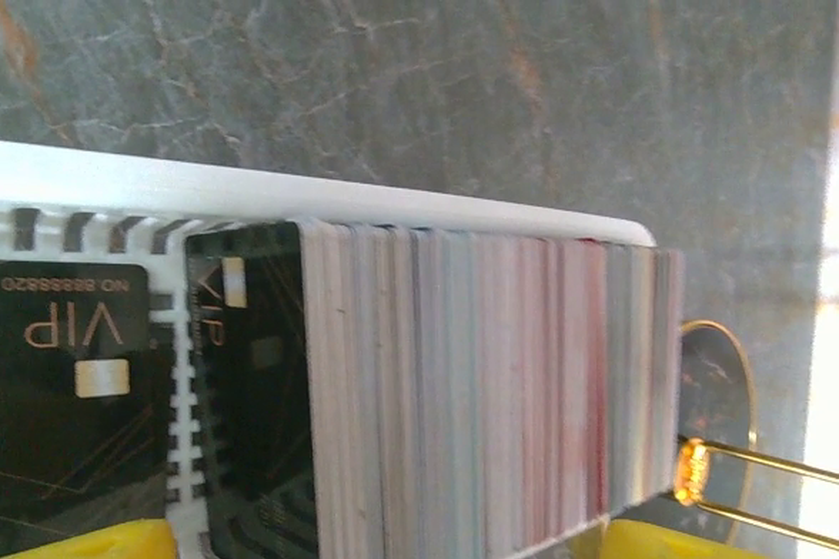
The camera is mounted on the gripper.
**If I pad the canvas so the white perforated tray seen at (143, 203) ends up centred, which side needs no padding, right or left?**
Right.

**To push the white perforated tray seen at (143, 203) off the nearer of the photo's left and right edges, which side of it do I poke, right or left?**
Right.

